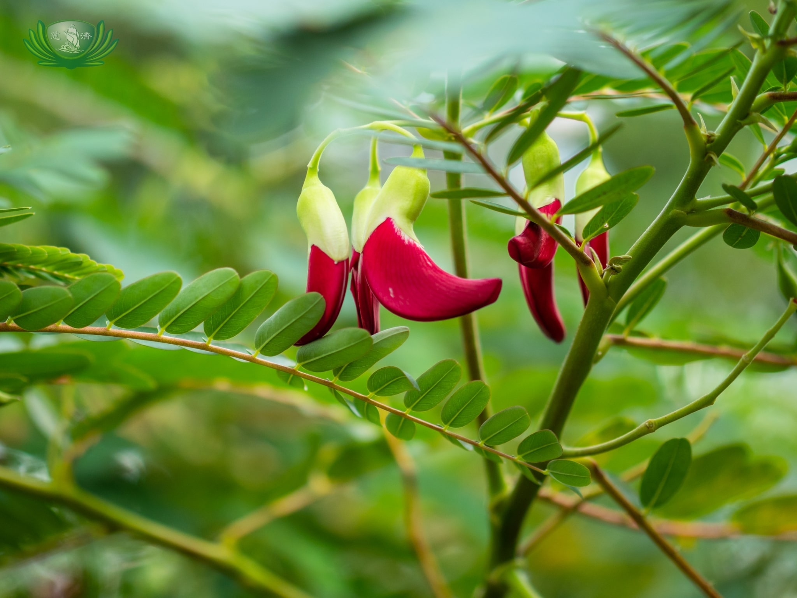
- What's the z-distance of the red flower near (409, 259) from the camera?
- Approx. 31.4 cm.
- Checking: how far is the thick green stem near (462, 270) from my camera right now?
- Approx. 36.9 cm.
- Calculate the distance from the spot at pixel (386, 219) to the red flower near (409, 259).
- Approx. 1.8 cm.
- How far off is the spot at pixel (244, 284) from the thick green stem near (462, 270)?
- Approx. 9.8 cm.
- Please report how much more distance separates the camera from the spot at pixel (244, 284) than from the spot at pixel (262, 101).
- Approx. 7.9 cm.
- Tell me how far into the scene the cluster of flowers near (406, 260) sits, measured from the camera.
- Approx. 31.4 cm.
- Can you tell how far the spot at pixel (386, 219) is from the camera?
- Approx. 31.8 cm.
